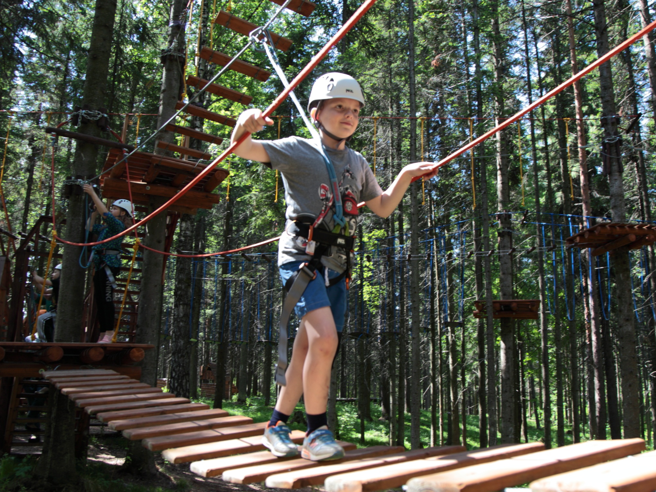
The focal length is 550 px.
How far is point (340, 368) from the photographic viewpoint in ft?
101

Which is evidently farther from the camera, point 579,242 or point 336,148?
point 579,242

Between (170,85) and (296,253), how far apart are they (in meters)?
6.49

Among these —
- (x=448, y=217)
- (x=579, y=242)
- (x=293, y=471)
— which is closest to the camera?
(x=293, y=471)

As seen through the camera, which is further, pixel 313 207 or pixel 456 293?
pixel 456 293

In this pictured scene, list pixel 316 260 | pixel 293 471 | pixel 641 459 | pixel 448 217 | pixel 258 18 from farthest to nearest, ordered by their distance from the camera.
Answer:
pixel 448 217
pixel 258 18
pixel 316 260
pixel 293 471
pixel 641 459

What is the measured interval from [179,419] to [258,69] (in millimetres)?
4417

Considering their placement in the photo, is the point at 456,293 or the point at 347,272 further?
the point at 456,293

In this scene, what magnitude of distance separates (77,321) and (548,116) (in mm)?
18996

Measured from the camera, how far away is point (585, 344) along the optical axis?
19.7 metres

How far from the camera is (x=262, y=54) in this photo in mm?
17240

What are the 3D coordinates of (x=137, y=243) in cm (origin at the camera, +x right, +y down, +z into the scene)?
(-265, -3, 772)

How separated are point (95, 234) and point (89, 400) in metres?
4.52

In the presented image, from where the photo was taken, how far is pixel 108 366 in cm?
653

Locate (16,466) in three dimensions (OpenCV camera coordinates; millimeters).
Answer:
(-4407, 3120, 7924)

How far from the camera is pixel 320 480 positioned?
7.32 feet

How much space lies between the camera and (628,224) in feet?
28.1

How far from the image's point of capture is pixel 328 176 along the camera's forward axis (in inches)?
120

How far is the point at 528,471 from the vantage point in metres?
2.00

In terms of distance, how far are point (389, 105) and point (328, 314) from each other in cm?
1651

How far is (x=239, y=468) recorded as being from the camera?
246 cm

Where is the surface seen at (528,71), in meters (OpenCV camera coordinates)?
(6.93, -6.02, 18.59)

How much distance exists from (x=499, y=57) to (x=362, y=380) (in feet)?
39.0
